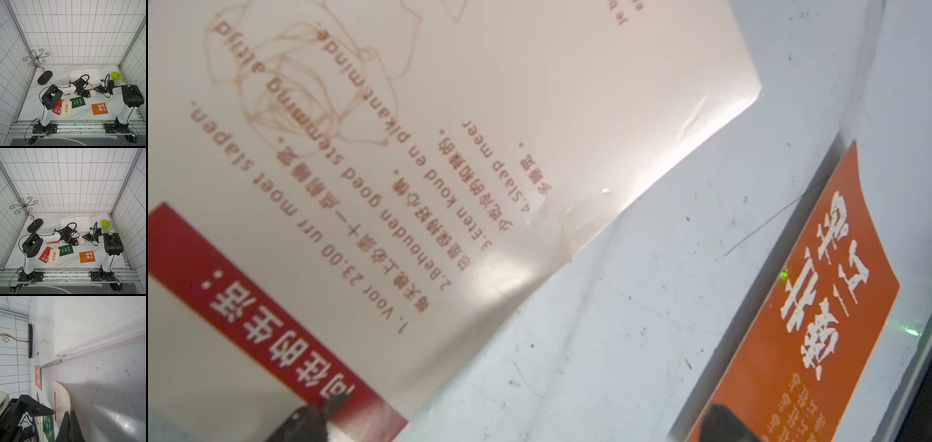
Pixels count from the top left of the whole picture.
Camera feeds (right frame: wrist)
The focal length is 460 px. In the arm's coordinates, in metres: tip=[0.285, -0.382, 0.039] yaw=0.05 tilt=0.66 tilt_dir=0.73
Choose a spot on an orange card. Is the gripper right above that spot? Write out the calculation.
Orange card: at (815, 322)
Spot straight below the gripper: (455, 382)
Offset right in the image ≈ 0.170 m
Offset up in the image ≈ -0.022 m, after correcting for the viewing angle (in raw pixels, the point is above the landing spot)
Image right, in the arm's axes = (cos(yaw), sin(yaw)) = (cos(0.05), sin(0.05)) = (0.999, 0.050)
Image up, in the arm's axes = (-sin(yaw), cos(yaw)) = (-0.050, 0.999)
Move = offset right × image right + offset up × image up = 0.170 × (0.999, 0.050) + (-0.022) × (-0.050, 0.999) = (0.171, -0.013) m
Goal = tip + move = (0.285, -0.382) + (0.171, -0.013) = (0.456, -0.395) m
Length of the move = √(0.171² + (-0.013)²) = 0.171 m
Lined up (within 0.02 m)? 0.171 ≥ 0.02, so no
